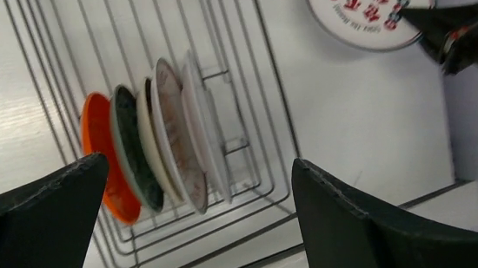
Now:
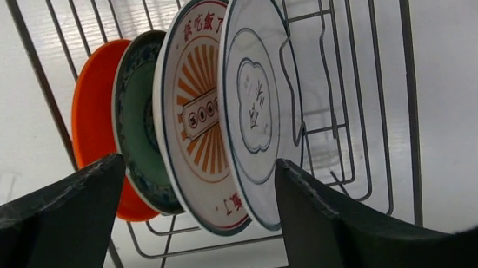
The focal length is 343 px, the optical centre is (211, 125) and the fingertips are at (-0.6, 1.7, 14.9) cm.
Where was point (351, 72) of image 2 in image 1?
[247, 109]
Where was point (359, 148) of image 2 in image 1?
[261, 162]
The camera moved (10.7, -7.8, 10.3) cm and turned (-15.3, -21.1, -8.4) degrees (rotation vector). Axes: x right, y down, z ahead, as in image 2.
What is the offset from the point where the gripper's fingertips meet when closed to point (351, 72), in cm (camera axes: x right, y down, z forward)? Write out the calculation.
Same point in image 1: (247, 109)
Lens distortion: small
Corrected for the turn = (247, 109) rotated by (15.3, 21.1, 8.4) degrees = (403, 22)
Parallax in x = 403 - 351 = 52 px
Pixels from centre = 403 - 211 = 192 px
Depth = (focal length * move right - pixels from centre * move ahead) / parallax = (343 * 10.7 - 192 * 10.3) / 52 = (3670.1 - 1977.6) / 52 = 1692.5 / 52 = 32.5 cm
Right of the camera ~ 13.4 cm
Down from the camera ~ -5.1 cm
From the fingertips = (right, down, depth) - fingertips = (13.4, -5.1, 32.5) - (-0.6, 1.7, 14.9) = (14.0, -6.8, 17.6) cm
Between the fingers? no
